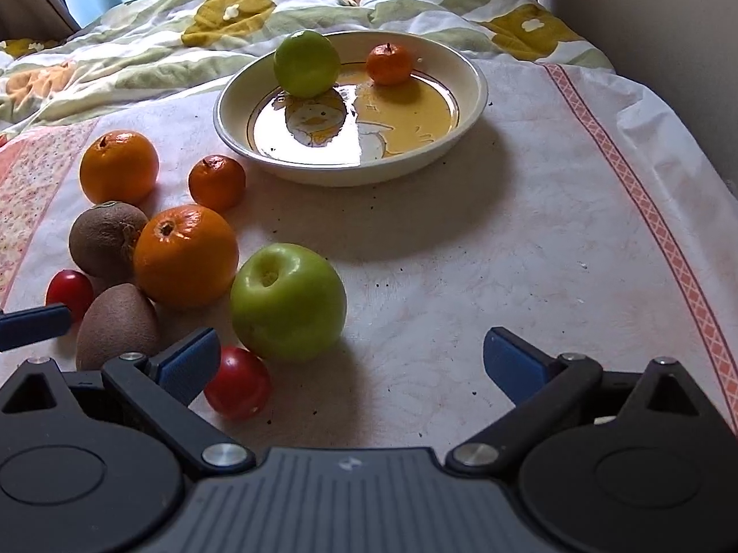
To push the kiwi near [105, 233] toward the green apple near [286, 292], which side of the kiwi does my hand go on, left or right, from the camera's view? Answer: left
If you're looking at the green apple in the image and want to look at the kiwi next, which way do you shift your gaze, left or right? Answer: left
